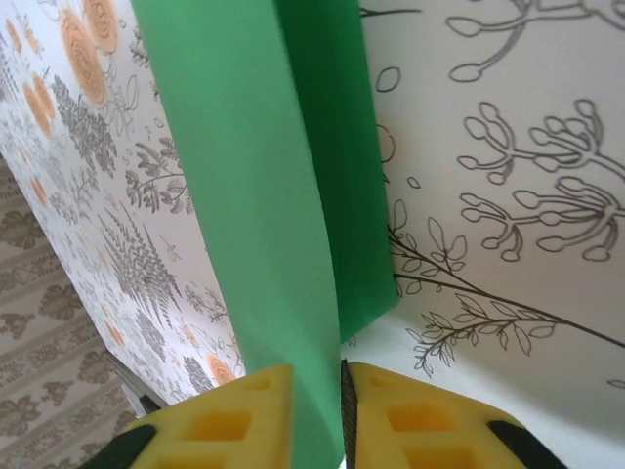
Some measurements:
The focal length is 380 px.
The z-distance from the camera to pixel [583, 301] is 6.7 centimetres.
The distance between the lens and pixel [177, 115] is 12.9 centimetres.
The distance from the camera to pixel [451, 264] is 8.4 centimetres.
Behind pixel [274, 57], at a greater camera distance, sits pixel [200, 374], by 20.2 centimetres.
The distance between the camera and pixel [462, 191] comes out to 7.5 centimetres.
From the lens, pixel [269, 146] is about 8.8 centimetres away.
